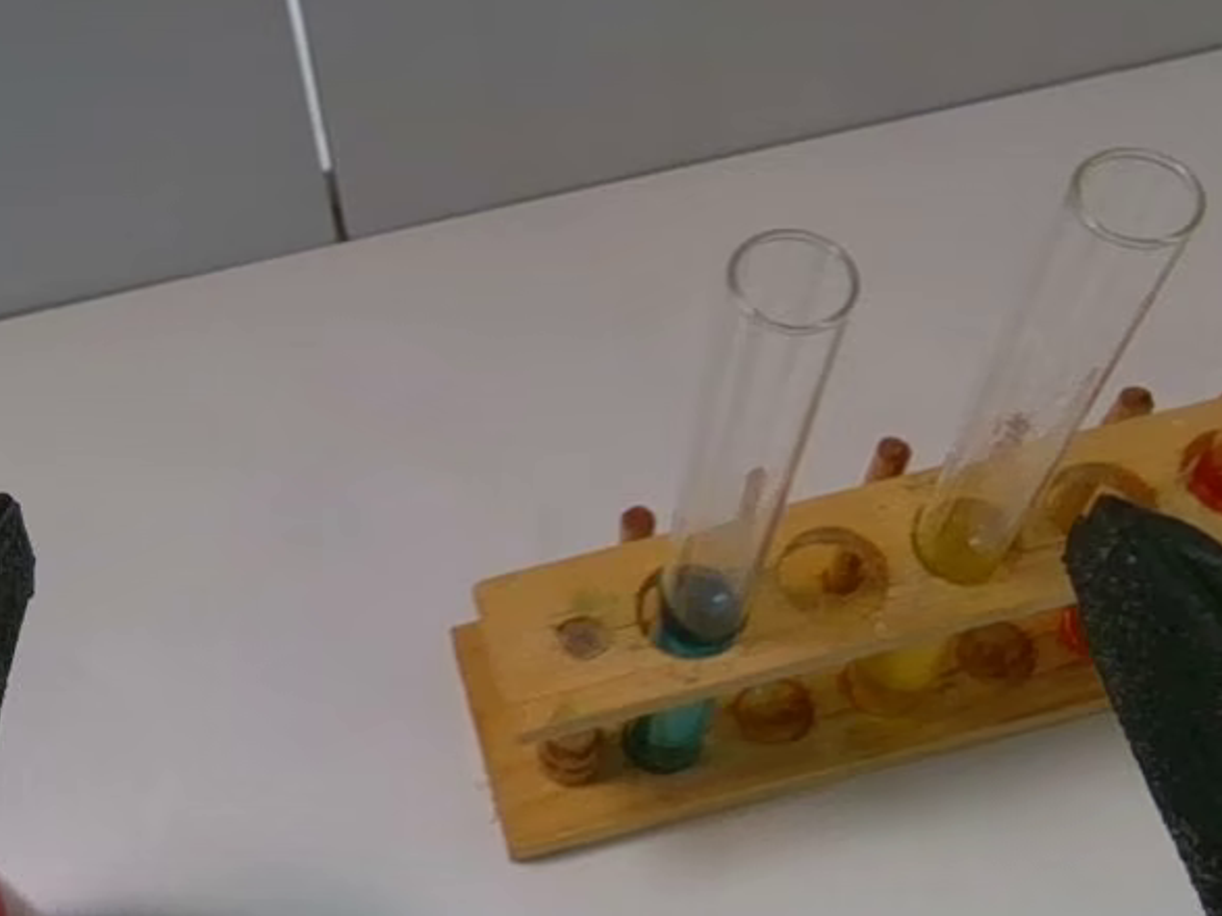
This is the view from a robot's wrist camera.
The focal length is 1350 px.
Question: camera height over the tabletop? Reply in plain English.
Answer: The lens's height over the tabletop is 33.5 centimeters.

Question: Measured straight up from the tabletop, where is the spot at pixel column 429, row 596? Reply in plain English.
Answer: Measured up from the tabletop, the spot at pixel column 429, row 596 is at 0.0 centimeters.

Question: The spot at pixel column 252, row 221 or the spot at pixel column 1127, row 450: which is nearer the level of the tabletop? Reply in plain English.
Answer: The one that's lower is the spot at pixel column 252, row 221.

